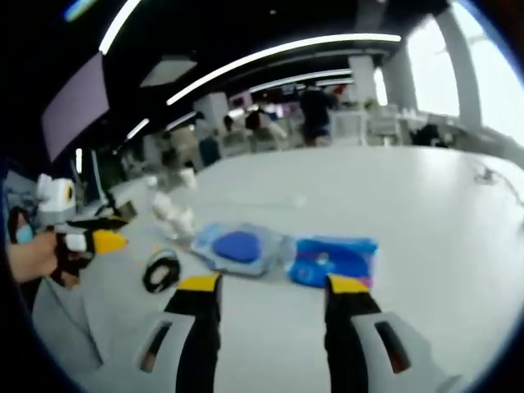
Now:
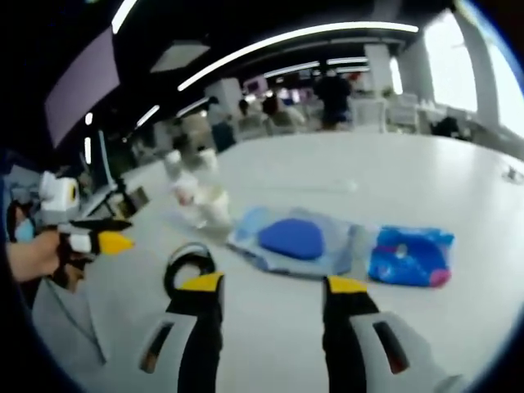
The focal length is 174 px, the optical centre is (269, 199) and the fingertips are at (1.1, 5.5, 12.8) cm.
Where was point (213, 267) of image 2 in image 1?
[179, 268]
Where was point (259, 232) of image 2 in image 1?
[214, 241]
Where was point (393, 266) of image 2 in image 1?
[314, 271]
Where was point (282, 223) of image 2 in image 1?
[232, 235]
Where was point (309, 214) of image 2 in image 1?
[253, 227]
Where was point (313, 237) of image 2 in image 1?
[252, 245]
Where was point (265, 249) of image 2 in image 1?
[217, 254]
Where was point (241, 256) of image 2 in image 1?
[200, 260]
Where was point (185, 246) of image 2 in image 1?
[160, 252]
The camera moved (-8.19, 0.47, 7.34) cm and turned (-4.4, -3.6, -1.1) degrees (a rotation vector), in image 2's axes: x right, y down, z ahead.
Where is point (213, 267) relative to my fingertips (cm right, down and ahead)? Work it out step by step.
Same point in image 1: (179, 268)
Lens distortion: too large to triangulate
Depth by eye ≈ 25.5 cm
Right of the camera ≈ -9.1 cm
Down from the camera ≈ 10.9 cm
From the fingertips = (right, down, depth) - fingertips = (-9.1, 10.9, 25.5) - (1.1, 5.5, 12.8) = (-10.2, 5.4, 12.7) cm
Is that point where the fingertips would close? no
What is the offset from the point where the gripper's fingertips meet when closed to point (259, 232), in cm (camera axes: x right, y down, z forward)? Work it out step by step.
Same point in image 1: (214, 241)
Lens distortion: too large to triangulate
Depth by eye ≈ 30.3 cm
Right of the camera = (x - centre x) · depth / focal length = (259 - 269) · 30.3 / 174 = -1.7 cm
Down from the camera = (y - centre y) · depth / focal length = (232 - 199) · 30.3 / 174 = 5.7 cm
From the fingertips = (right, down, depth) - fingertips = (-1.7, 5.7, 30.3) - (1.1, 5.5, 12.8) = (-2.8, 0.2, 17.5) cm
Is that point where the fingertips would close? no
